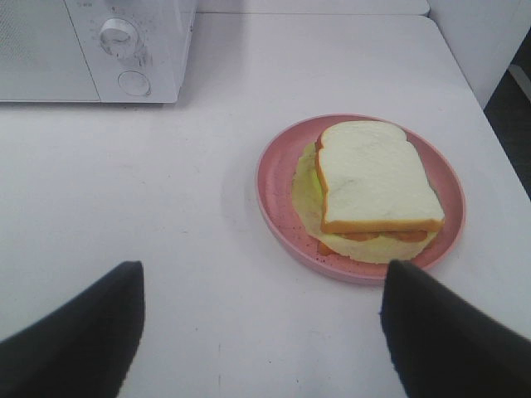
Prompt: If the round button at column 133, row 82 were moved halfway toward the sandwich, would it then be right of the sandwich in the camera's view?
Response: No

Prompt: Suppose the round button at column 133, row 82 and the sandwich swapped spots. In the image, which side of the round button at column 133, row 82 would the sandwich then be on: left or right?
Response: Left

